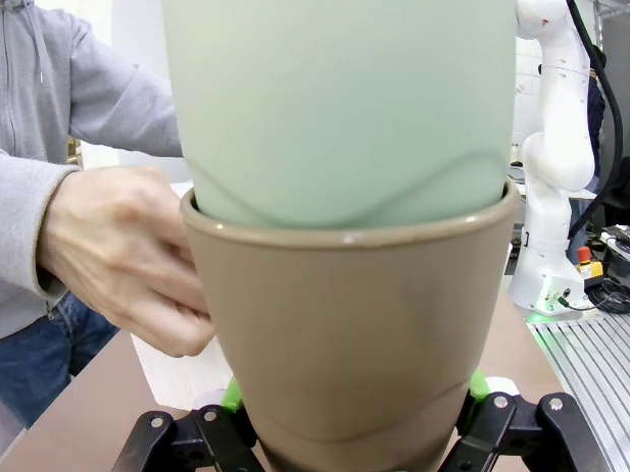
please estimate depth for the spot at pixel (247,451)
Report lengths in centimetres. Approx. 8.0 cm.
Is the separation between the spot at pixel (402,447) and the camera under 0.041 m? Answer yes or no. No.
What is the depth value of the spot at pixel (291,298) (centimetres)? Approx. 6.4 cm.
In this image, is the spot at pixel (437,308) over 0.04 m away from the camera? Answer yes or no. Yes.
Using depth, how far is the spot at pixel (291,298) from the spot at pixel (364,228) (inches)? Approx. 0.7 in.
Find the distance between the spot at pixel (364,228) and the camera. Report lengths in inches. Approx. 2.5 in.
